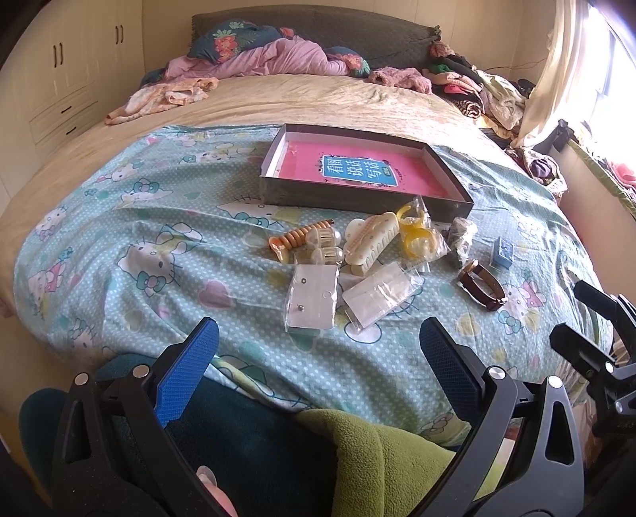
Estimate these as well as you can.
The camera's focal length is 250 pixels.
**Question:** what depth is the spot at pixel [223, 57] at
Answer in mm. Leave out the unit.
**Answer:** 983

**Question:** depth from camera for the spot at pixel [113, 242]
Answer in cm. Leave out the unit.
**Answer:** 24.1

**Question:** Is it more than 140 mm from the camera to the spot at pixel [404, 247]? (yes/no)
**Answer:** Yes

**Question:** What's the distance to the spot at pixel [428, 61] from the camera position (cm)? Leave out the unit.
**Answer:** 143.3

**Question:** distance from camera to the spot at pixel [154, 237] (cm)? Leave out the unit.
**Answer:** 25.6

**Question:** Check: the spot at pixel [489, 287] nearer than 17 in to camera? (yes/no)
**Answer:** Yes

